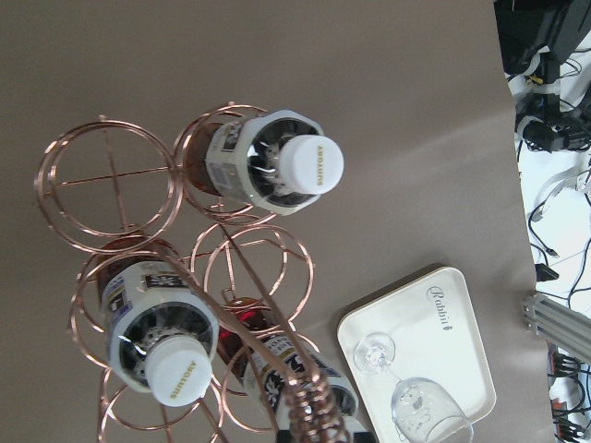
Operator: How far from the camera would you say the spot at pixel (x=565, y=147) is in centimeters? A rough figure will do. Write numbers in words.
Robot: Sixty-seven centimetres.
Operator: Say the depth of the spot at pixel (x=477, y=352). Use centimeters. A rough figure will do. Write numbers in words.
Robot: Seventy-two centimetres.
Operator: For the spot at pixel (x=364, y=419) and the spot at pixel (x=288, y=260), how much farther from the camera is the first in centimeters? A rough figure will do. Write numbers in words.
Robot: Ten centimetres.
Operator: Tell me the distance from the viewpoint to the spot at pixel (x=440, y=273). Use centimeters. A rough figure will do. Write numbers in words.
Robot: Sixty-six centimetres.
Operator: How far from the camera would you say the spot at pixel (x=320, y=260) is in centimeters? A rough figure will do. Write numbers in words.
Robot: Sixty-one centimetres.
